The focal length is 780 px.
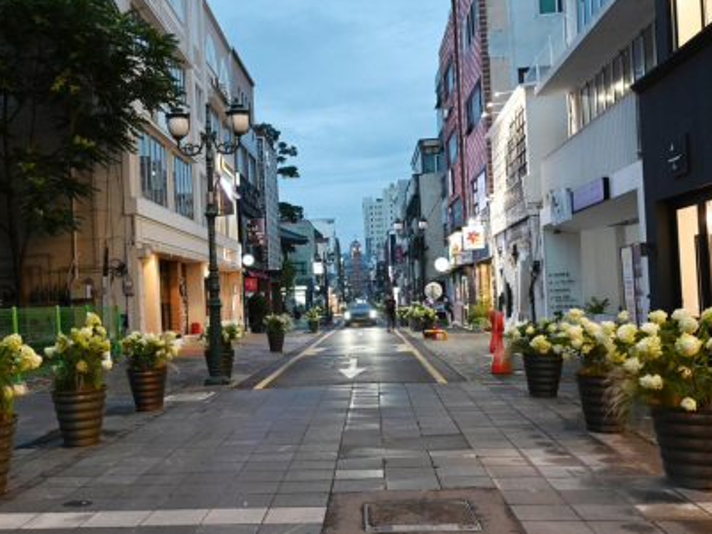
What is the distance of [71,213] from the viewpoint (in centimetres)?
2332

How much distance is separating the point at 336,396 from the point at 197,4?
2876 centimetres

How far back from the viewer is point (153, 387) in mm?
11813

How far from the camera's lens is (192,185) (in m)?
35.4

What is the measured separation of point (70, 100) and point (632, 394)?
19.8 m

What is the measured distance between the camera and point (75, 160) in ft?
77.5

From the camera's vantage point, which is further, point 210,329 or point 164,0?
point 164,0

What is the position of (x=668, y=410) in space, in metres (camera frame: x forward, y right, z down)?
(6.49, 2.52, 1.16)

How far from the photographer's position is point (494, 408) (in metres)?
11.1

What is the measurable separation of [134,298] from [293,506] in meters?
20.8

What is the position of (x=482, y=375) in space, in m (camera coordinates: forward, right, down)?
(15.70, 2.49, 2.15)

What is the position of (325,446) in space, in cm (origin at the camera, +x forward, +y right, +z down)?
(862, -34, 198)

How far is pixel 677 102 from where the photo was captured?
1377 centimetres

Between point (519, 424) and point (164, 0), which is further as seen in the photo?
point (164, 0)

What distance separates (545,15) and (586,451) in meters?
30.5

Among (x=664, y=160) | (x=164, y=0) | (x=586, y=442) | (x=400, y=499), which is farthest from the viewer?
(x=164, y=0)

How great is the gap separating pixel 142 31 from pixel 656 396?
20140 mm

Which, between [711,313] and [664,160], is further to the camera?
[664,160]

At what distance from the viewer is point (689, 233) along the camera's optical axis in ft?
48.0

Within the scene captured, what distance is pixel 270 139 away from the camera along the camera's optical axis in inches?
2759

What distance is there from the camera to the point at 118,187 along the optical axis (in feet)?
84.0

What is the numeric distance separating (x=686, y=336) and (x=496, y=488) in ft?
6.56

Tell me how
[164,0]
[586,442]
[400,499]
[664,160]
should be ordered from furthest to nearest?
1. [164,0]
2. [664,160]
3. [586,442]
4. [400,499]
